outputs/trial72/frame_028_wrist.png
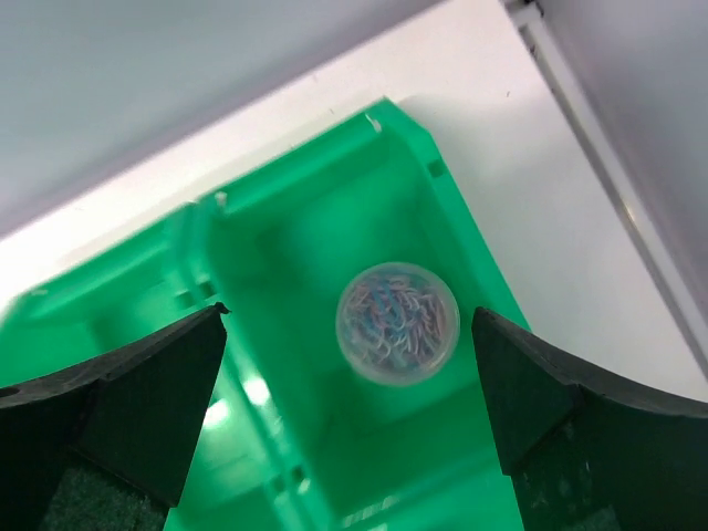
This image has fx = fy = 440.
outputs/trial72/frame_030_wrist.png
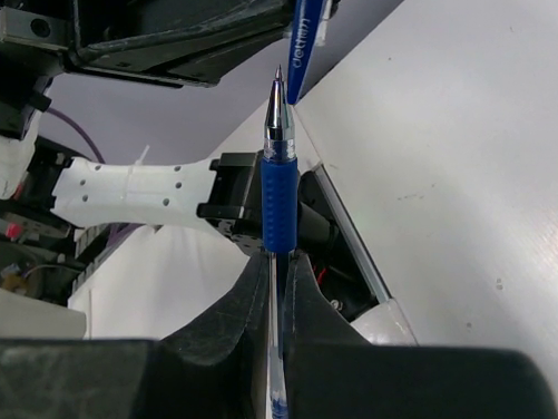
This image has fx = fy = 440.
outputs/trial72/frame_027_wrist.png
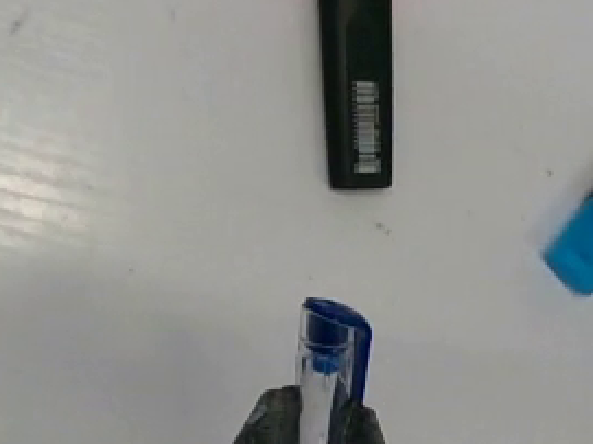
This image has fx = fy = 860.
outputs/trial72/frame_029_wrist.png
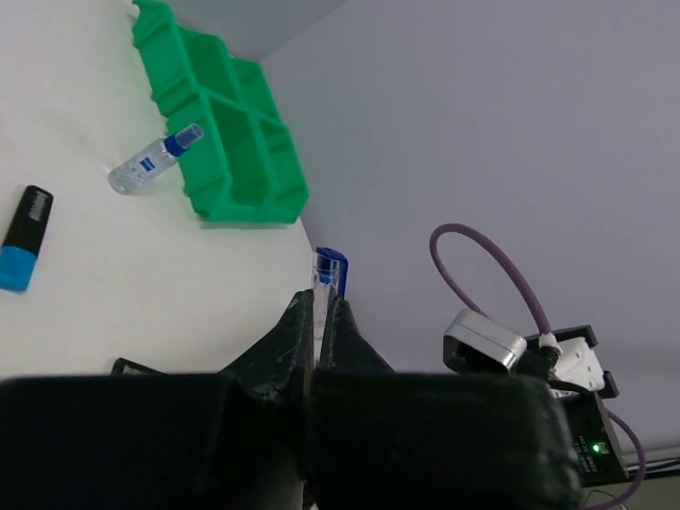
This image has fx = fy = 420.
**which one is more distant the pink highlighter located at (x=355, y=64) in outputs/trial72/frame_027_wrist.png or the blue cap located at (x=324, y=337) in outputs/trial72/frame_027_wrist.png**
the pink highlighter

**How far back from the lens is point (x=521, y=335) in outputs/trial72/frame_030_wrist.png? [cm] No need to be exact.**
approx. 31 centimeters

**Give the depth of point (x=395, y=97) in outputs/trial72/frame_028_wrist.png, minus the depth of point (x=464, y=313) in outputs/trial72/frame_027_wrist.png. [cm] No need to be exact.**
-7 centimeters

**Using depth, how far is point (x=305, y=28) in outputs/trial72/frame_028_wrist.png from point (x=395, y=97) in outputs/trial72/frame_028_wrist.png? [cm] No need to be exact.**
approx. 6 centimeters

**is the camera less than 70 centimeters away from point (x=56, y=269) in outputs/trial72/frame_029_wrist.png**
yes

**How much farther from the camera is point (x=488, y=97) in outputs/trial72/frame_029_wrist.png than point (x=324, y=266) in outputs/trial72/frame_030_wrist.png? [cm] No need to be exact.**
32 centimeters

